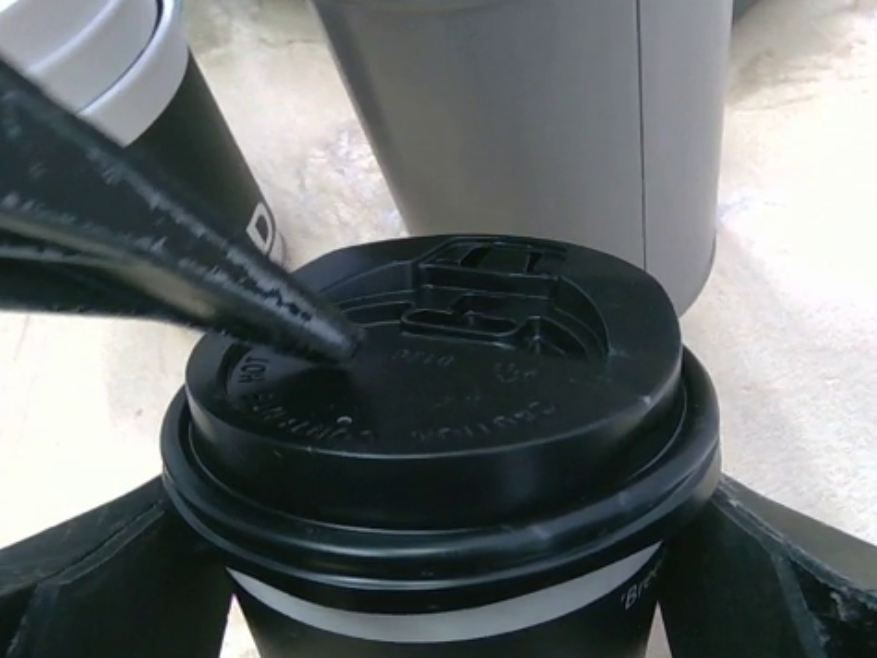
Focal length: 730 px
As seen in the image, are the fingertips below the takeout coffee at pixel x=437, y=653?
no
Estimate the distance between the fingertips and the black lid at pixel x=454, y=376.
~4.9 centimetres
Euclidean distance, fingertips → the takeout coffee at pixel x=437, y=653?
~6.1 centimetres
